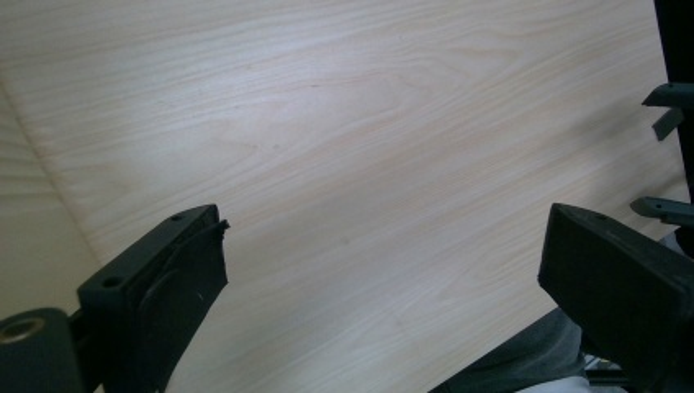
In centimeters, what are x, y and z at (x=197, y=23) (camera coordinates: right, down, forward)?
(-9.5, -11.0, 22.4)

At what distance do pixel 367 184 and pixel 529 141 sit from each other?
16.3 centimetres

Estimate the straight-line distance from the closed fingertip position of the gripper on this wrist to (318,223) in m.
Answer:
0.15

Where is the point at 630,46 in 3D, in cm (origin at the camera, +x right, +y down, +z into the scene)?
(28.7, -15.2, 35.7)

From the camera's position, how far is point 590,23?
33.6cm

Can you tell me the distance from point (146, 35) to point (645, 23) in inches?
18.13

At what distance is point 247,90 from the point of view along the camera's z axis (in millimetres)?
237

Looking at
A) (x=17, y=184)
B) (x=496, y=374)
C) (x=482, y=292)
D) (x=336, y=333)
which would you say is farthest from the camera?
(x=496, y=374)

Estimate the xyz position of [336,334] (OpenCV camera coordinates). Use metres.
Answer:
(-0.008, 0.105, 0.269)

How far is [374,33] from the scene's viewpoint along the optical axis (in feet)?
0.87

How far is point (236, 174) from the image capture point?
0.781 feet

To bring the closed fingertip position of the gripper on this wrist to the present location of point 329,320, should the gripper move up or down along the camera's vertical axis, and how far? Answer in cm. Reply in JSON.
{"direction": "down", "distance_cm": 8.5}

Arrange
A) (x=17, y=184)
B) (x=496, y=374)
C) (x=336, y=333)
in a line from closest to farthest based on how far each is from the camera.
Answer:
(x=17, y=184) → (x=336, y=333) → (x=496, y=374)

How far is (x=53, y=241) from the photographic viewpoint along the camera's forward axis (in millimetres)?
203

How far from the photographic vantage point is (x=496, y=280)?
0.32 metres

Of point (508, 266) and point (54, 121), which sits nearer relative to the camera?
point (54, 121)

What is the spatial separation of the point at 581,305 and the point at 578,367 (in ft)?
1.44

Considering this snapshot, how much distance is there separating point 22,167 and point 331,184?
0.18 m

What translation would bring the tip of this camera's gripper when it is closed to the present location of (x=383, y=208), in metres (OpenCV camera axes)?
(0.019, 0.002, 0.162)

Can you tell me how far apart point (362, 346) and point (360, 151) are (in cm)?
15.1

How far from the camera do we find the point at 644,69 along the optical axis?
36.6 centimetres

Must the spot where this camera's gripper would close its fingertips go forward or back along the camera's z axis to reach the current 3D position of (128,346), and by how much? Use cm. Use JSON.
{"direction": "back", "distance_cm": 5.3}

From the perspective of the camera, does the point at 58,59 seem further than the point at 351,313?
No

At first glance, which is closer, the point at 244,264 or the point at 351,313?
the point at 244,264

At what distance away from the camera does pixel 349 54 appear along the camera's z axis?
0.26 metres

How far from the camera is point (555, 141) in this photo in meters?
0.33
